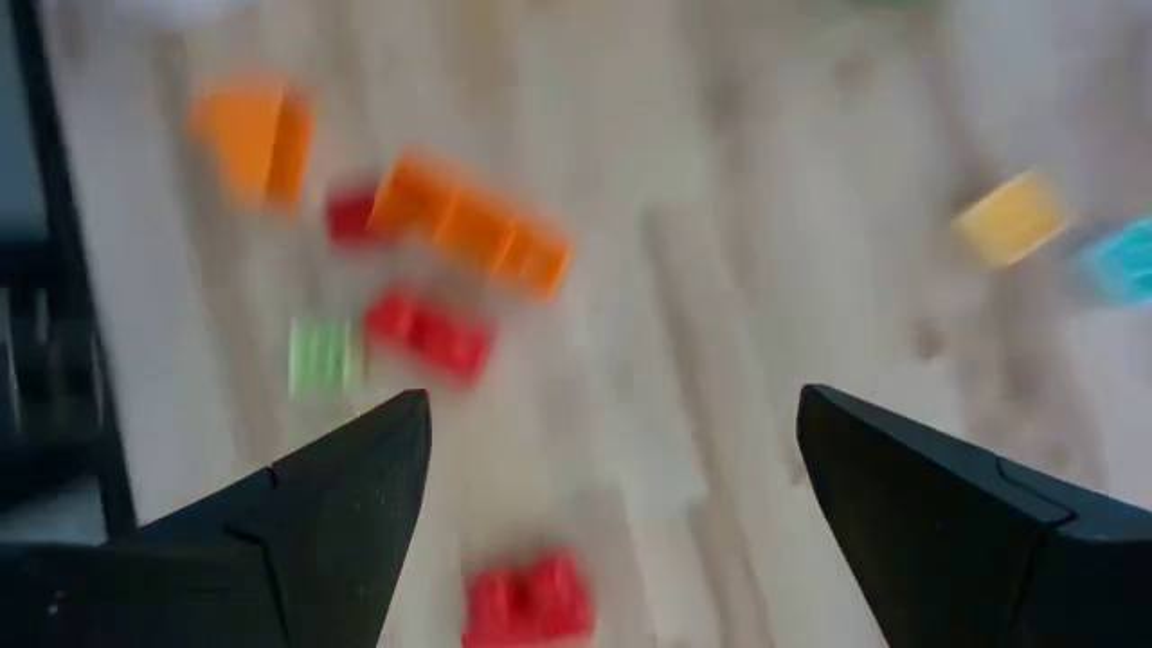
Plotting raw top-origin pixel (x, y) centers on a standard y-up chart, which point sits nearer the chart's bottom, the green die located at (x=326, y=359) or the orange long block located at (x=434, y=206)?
the orange long block
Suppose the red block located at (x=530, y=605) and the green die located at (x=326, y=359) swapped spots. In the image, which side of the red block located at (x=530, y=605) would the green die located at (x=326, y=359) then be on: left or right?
right
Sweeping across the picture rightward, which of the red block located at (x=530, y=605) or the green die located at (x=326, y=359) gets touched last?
the red block
